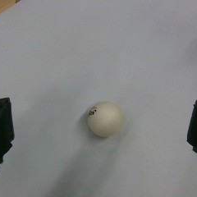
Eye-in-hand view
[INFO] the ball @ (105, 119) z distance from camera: 188 mm
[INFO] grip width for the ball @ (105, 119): 40 mm
